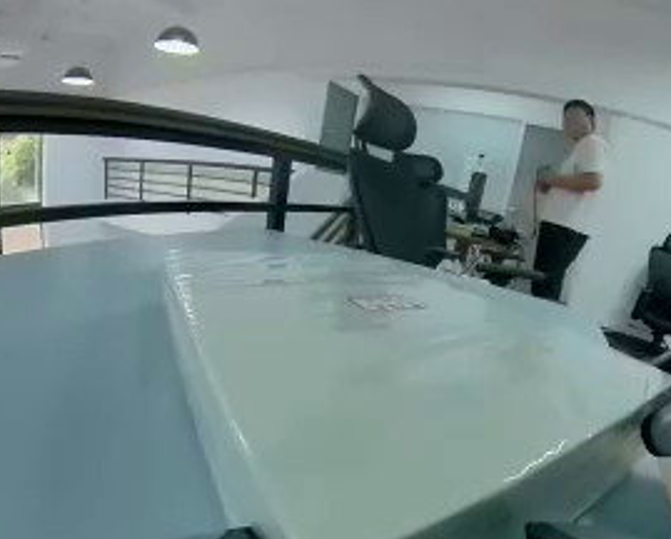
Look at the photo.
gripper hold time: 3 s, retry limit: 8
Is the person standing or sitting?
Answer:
The person is standing.
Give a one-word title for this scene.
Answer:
Office
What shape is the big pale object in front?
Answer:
It is a flat rectangular block.
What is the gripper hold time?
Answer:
3 seconds
For the standing person at (567, 195) and pixel (382, 198), whose distance to the camera is larger?
Answer:
The standing person at (567, 195).
